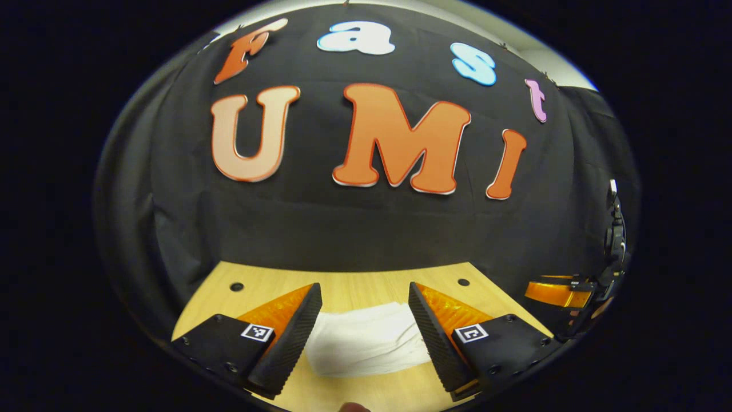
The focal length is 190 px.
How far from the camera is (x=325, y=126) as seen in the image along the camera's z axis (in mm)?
320

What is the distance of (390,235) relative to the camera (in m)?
0.470

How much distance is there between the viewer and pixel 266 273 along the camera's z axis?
1.578 feet

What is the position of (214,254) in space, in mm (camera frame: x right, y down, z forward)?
(-497, 167, 434)

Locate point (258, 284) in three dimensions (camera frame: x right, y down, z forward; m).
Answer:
(-0.318, 0.250, 0.433)

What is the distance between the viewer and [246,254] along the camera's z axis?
1.481ft

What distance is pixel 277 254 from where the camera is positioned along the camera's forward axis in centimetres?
46.3

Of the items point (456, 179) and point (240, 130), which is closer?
point (240, 130)

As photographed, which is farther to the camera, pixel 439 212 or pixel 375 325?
pixel 439 212

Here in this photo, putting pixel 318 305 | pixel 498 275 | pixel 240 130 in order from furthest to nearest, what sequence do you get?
pixel 498 275
pixel 240 130
pixel 318 305

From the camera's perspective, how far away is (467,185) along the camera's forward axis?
17.17 inches

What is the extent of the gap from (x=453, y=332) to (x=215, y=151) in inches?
19.76

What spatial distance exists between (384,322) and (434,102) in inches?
23.06

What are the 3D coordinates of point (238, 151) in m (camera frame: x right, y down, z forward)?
(-0.276, -0.144, 0.309)

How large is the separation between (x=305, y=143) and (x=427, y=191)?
0.978 feet

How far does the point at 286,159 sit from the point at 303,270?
365 mm

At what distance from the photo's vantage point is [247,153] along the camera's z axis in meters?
0.315

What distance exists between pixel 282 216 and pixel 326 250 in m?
0.157

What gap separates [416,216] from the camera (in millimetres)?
450

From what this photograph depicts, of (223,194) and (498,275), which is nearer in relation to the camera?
(223,194)

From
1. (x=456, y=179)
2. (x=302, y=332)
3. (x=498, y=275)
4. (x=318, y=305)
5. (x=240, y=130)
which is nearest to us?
(x=302, y=332)

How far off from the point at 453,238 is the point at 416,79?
1.642ft

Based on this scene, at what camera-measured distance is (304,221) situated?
415 millimetres
